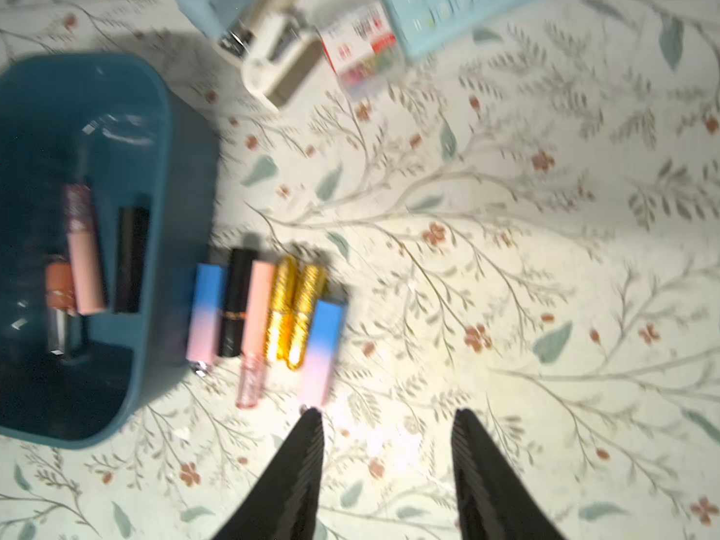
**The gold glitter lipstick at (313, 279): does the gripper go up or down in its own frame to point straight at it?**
down

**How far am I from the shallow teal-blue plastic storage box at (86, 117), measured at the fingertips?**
approx. 35.3 cm

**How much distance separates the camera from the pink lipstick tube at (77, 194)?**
approx. 28.0 cm

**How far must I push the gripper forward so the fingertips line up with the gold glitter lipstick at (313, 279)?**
approx. 14.3 cm

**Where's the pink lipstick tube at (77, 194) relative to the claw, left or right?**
left

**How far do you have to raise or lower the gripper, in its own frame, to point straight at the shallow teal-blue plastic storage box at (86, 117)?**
up 5.2 cm

